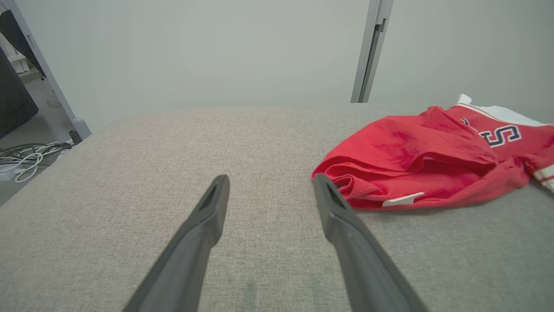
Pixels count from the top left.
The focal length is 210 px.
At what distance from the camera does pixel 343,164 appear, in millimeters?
Looks like 222 mm.
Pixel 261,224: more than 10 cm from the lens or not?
Yes
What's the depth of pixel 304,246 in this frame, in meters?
0.177 m.
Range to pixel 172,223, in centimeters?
Pixel 172,223 sits about 19.7 cm away.
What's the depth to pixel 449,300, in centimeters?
Approximately 14.6 cm.
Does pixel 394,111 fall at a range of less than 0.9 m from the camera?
Yes
